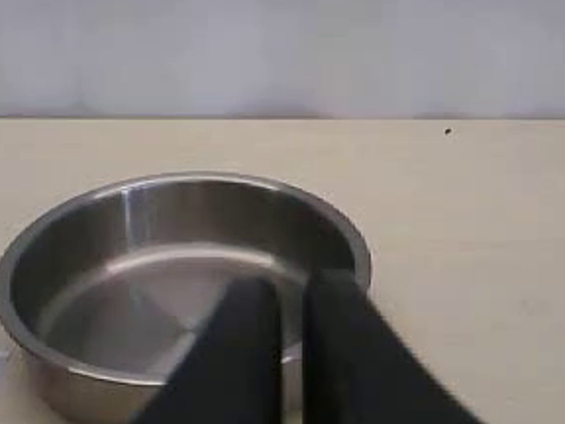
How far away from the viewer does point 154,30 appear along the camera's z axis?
677 millimetres

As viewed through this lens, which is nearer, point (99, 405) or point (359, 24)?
point (99, 405)

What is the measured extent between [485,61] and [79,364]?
0.400 meters

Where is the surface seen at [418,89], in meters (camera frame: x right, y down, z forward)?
(0.099, -0.089, 0.698)

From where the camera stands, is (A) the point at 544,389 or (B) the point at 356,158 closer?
(A) the point at 544,389

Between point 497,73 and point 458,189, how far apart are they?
0.370 ft

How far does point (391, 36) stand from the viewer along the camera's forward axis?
0.676 m

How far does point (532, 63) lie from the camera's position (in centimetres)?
68.5

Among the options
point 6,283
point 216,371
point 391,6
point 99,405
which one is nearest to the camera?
point 216,371

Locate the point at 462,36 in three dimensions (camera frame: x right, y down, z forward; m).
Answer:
(0.126, -0.123, 0.674)

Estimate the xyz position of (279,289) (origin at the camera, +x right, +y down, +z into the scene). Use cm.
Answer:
(-0.2, 4.1, 52.4)

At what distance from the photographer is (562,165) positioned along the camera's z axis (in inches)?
25.70

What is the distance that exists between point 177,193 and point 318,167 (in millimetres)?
136

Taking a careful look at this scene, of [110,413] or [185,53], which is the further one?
[185,53]

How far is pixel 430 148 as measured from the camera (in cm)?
67.6

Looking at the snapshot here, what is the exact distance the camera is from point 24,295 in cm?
47.2

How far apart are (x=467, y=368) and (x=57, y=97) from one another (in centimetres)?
38.2

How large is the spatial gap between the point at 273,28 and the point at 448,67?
128mm

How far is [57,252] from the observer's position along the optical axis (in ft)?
1.668

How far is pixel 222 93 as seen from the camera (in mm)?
705

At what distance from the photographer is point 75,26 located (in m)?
0.677

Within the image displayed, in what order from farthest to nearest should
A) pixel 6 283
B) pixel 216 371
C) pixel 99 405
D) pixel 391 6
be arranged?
pixel 391 6 > pixel 6 283 > pixel 99 405 > pixel 216 371

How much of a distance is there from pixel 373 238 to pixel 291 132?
0.154m
